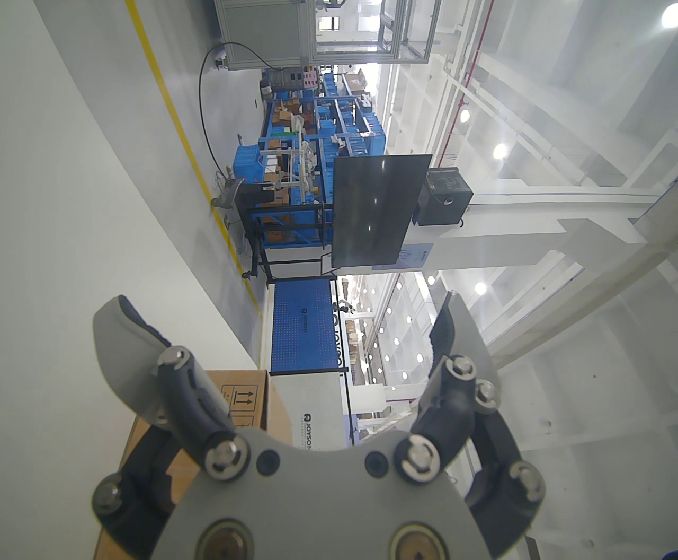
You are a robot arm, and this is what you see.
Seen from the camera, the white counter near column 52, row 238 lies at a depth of 8.2 in.
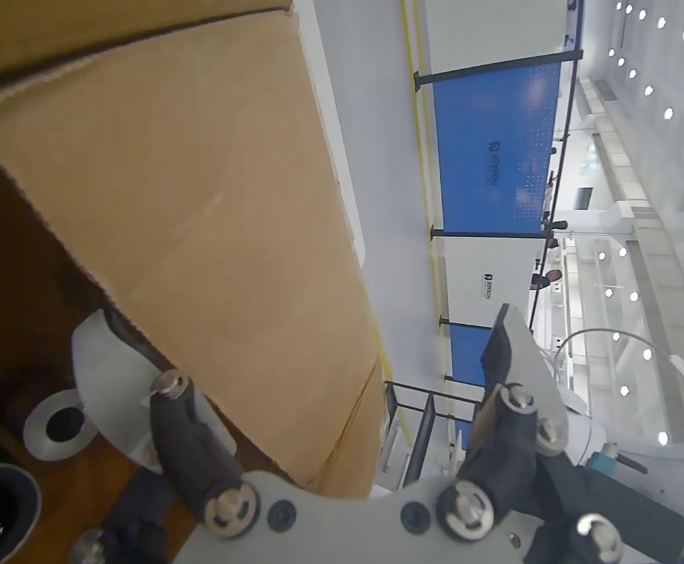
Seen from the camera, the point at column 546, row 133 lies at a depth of 91.7 in.
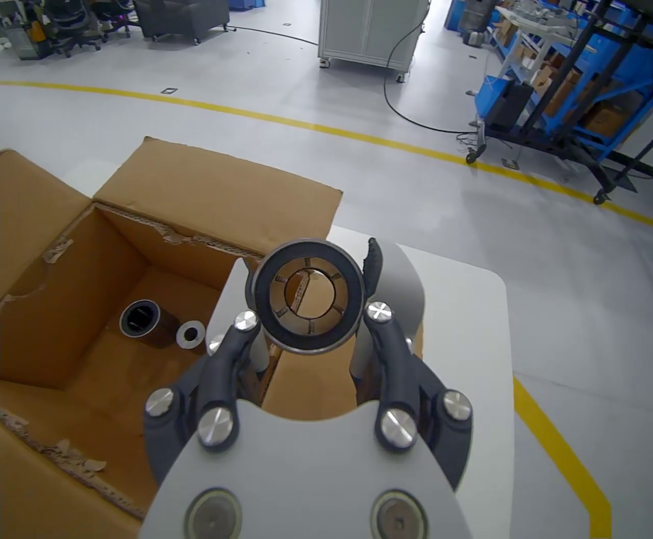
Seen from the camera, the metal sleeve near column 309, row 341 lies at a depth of 4.0 in.
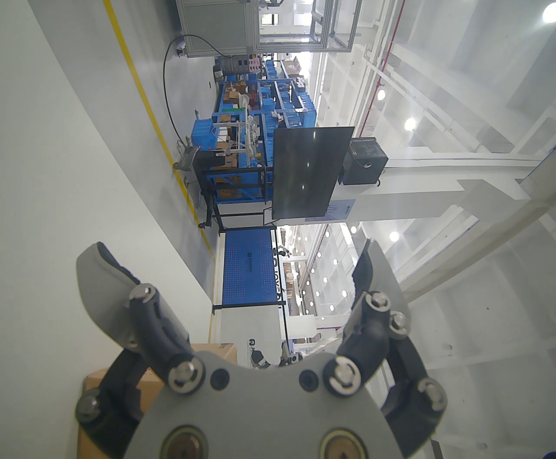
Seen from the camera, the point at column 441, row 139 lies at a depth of 147.5 in.
